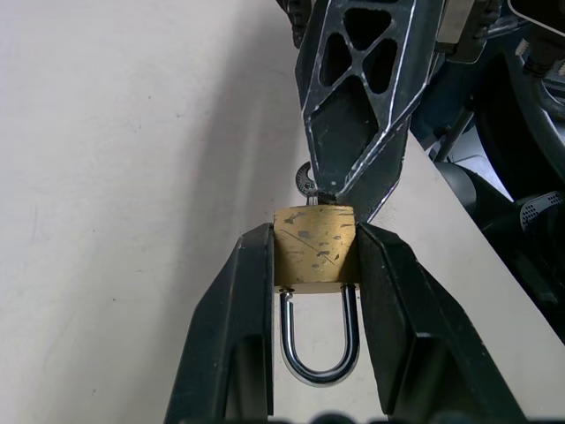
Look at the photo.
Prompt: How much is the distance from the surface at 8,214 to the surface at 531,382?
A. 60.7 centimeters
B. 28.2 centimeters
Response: B

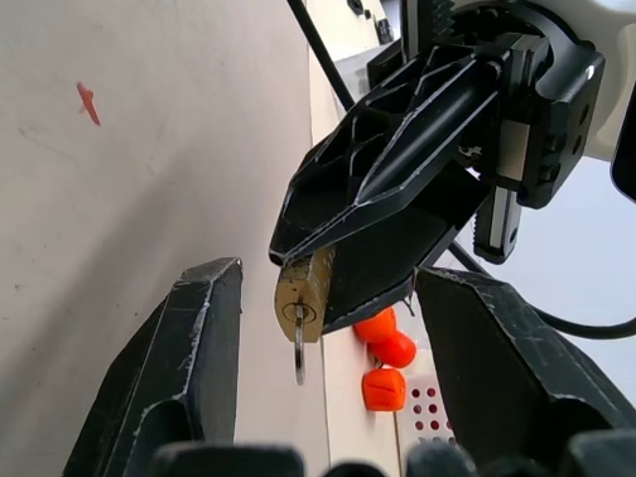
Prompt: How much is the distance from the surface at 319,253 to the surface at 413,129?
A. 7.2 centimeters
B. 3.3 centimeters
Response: B

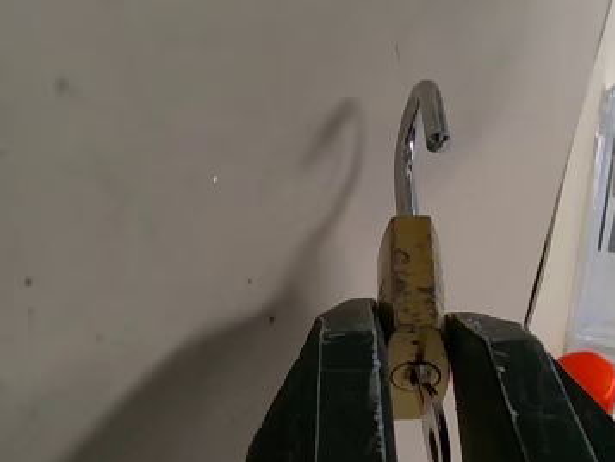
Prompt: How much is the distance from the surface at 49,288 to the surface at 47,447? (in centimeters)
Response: 1.7 centimeters

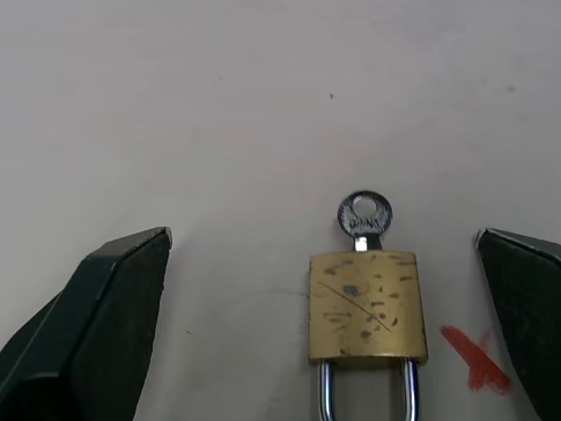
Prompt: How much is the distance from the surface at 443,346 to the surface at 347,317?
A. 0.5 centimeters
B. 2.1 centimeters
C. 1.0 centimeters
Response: B

